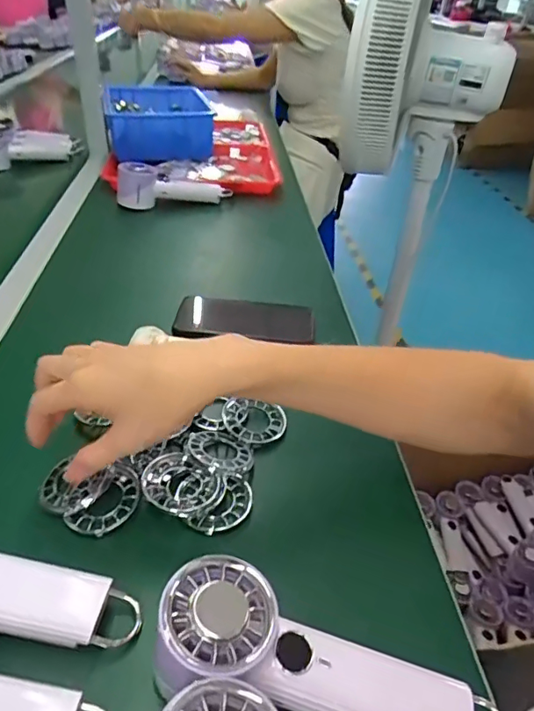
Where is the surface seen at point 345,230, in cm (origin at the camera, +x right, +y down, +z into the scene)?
(43.0, -68.5, 280.9)

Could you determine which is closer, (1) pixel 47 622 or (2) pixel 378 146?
(1) pixel 47 622

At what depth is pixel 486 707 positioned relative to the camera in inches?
11.02

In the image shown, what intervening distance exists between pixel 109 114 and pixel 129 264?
0.315m

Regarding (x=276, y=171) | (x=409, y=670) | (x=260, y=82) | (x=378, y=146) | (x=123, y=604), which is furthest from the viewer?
(x=260, y=82)

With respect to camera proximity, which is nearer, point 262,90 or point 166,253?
point 166,253

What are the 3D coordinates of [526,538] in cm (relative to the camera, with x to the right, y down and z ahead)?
(55.4, 39.1, 109.5)

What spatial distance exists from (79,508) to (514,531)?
1.069 metres

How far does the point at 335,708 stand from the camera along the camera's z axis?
0.263 meters

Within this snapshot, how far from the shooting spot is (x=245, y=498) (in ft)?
1.319

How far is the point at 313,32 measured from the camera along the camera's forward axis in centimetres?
149.8

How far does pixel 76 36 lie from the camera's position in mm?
968

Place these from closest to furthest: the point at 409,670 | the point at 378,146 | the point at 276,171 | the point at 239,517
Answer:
the point at 409,670
the point at 239,517
the point at 378,146
the point at 276,171

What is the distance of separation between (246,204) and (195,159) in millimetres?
183

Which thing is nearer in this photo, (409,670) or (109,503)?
(409,670)

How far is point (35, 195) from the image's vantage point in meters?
1.138

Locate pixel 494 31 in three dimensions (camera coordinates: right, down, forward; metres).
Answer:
(0.335, -0.478, 0.757)

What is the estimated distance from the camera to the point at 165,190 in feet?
2.896

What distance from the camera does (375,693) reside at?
269 mm

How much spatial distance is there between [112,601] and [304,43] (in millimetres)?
1640

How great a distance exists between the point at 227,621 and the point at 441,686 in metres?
0.125

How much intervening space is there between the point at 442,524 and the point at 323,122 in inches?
52.01

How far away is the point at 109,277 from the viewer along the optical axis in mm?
916
